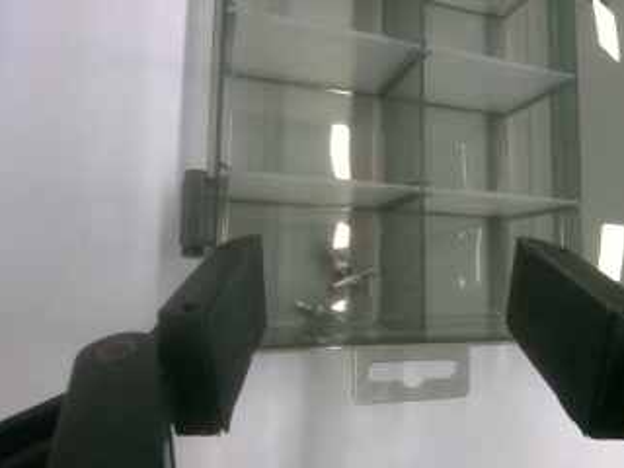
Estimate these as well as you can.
- Could you check which is nearer to the camera, the spot at pixel <578, 279> or the spot at pixel <457, 162>?
[A] the spot at pixel <457, 162>
[B] the spot at pixel <578, 279>
- [B] the spot at pixel <578, 279>
- Is the spot at pixel <570, 289> further back in the scene than the spot at pixel <431, 168>?
[A] No
[B] Yes
- [A] No
- What's the distance from my viewpoint to the spot at pixel <500, 420>?
[A] 7 in
[B] 12 in
- [A] 7 in
- what depth is the spot at pixel <338, 78> at
[A] 3 in
[B] 6 in
- [B] 6 in
